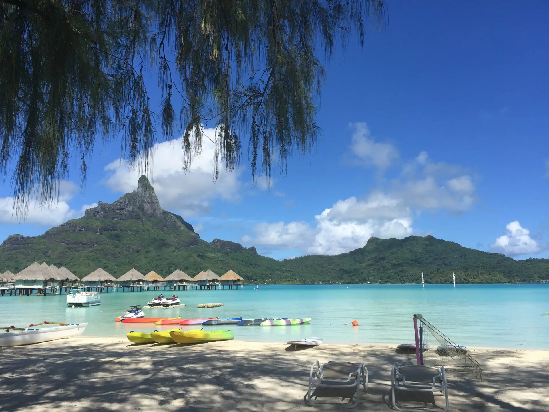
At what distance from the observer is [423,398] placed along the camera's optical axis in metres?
4.02

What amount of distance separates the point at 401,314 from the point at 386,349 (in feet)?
45.6

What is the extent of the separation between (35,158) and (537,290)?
75602 mm

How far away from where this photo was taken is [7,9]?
112 inches

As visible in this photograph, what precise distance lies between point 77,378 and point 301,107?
438cm

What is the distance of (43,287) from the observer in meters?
48.4

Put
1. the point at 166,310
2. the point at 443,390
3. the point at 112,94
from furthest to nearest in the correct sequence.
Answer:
the point at 166,310 > the point at 443,390 > the point at 112,94

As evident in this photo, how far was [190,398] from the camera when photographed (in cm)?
430

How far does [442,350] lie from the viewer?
6031mm

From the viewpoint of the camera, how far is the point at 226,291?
71.0m

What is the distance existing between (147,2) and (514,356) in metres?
7.73

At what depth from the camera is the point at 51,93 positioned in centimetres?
280

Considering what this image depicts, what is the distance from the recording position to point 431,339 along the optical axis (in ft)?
22.5

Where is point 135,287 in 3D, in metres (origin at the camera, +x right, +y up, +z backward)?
(-24.94, -14.64, -74.12)

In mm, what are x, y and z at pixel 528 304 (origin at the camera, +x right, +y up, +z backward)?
(18087, -7025, -29281)

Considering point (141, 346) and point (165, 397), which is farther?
point (141, 346)

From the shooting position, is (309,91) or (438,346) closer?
(309,91)

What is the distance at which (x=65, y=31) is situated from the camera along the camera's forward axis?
273cm

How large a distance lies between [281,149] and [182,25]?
1317 millimetres

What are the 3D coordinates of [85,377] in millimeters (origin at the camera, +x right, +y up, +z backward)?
(-2417, -2197, -5277)

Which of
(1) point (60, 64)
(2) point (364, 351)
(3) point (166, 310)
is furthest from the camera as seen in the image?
(3) point (166, 310)

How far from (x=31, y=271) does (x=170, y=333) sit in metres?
42.4
